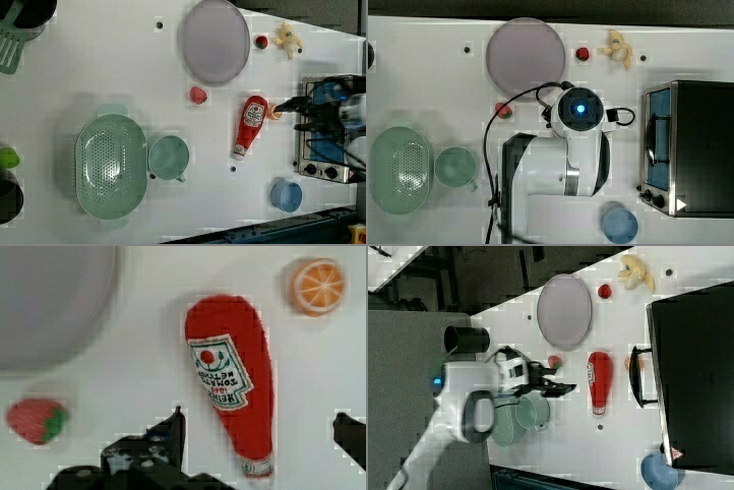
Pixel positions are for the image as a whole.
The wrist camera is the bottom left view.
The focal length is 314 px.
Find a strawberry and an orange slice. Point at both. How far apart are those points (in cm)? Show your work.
Strawberry: pixel (35, 422), depth ≈ 29.1 cm
Orange slice: pixel (317, 287), depth ≈ 27.9 cm
Difference across the image ≈ 28.4 cm
Depth difference = 29.1 - 27.9 = 1.2 cm
Distance = √(difference across the image² + depth difference²) = √(28.4² + 1.2²) = 28.4 cm
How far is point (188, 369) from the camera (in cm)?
31.1
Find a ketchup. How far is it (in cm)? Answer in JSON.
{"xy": [234, 399], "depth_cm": 27.7}
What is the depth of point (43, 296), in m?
0.296
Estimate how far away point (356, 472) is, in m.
0.293
